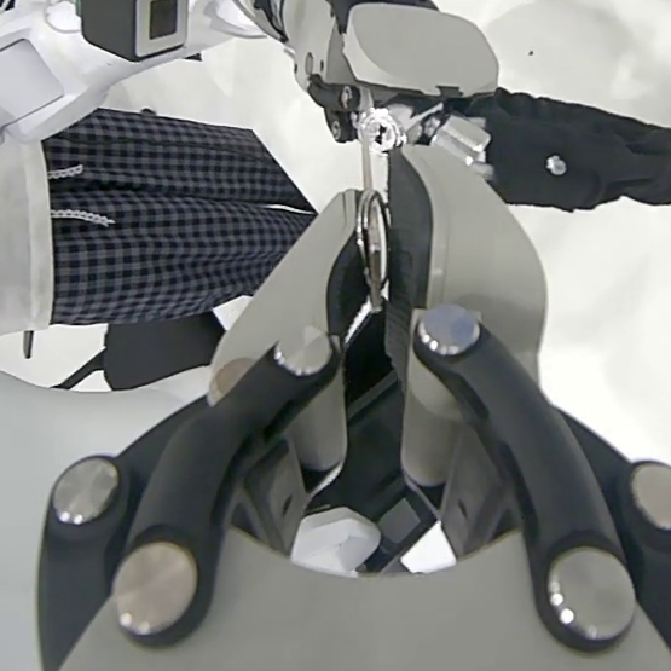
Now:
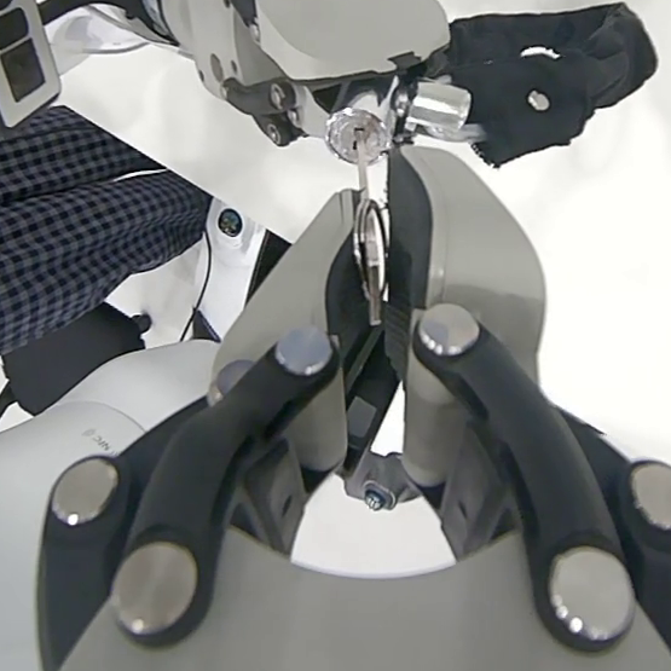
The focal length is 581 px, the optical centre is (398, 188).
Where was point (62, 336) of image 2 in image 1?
[163, 328]
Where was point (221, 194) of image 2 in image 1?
hidden
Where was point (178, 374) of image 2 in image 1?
hidden
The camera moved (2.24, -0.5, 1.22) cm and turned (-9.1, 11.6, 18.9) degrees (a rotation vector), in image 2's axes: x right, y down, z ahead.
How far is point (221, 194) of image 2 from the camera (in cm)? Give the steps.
Same point in image 1: hidden, so can't triangulate
Depth by eye ~ 62.1 cm
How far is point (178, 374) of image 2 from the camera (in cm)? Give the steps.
Same point in image 1: hidden, so can't triangulate
Depth by eye ~ 59.5 cm
